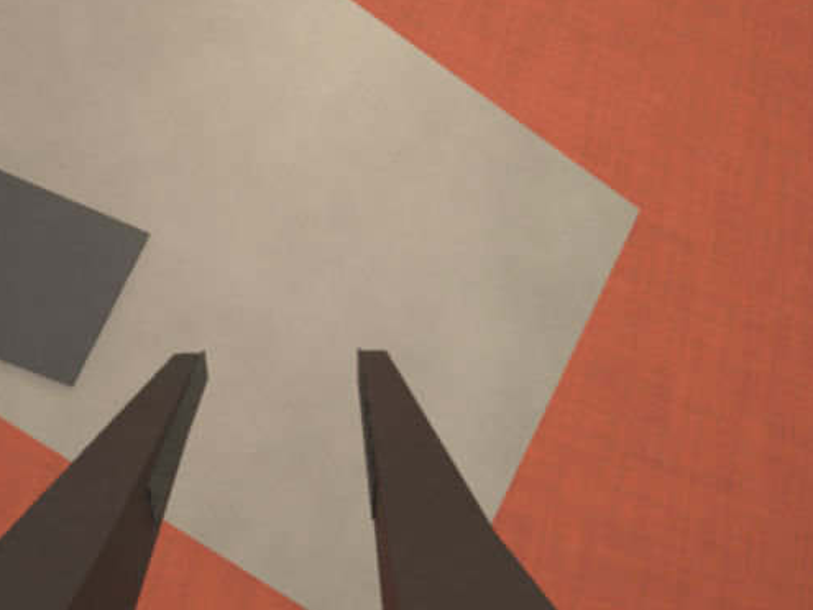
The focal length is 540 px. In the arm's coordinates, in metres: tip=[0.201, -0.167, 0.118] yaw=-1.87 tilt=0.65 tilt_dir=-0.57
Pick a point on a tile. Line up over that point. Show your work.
Tile: at (23, 277)
Where the gripper would land if it went straight down: (247, 385)
Offset right in the picture ~ -0.095 m
Offset up in the picture ~ 0.047 m
Picture right, in the arm's axes = (cos(yaw), sin(yaw)) = (cos(-1.87), sin(-1.87)) = (-0.295, -0.956)
Picture up, in the arm's axes = (-sin(yaw), cos(yaw)) = (0.956, -0.295)
Move = offset right * picture right + offset up * picture up = -0.095 * (-0.295, -0.956) + 0.047 * (0.956, -0.295) = (0.073, 0.077) m
Goal = tip + move = (0.201, -0.167) + (0.073, 0.077) = (0.274, -0.090) m
Length of the move = sqrt(0.073**2 + 0.077**2) = 0.106 m
Already lined up (within 0.02 m)? 0.106 >= 0.02, so no
